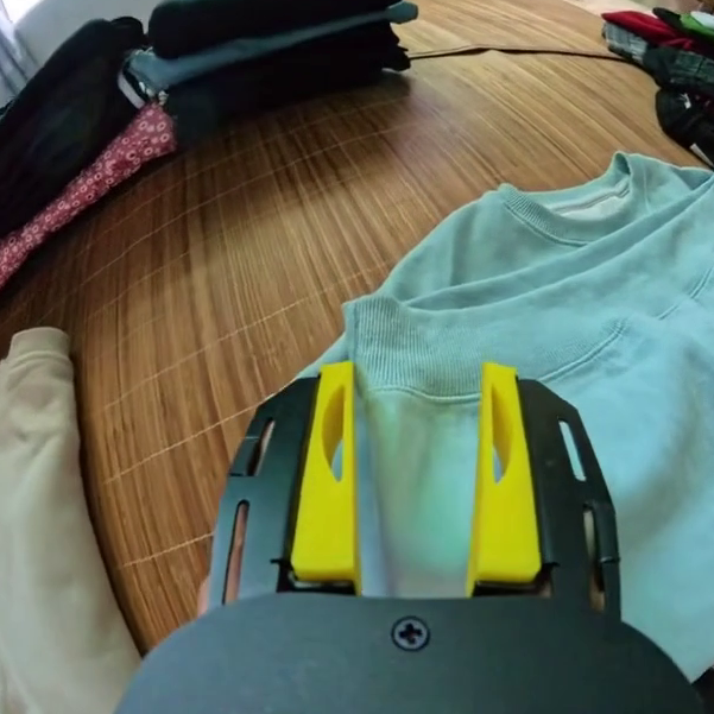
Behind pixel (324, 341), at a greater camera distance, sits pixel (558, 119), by 3in.
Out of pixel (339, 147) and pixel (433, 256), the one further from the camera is pixel (339, 147).
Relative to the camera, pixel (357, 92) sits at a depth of 16in.
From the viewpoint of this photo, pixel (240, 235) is 12in away.
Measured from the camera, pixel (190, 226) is 13in away.
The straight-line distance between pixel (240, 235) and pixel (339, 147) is 6in.
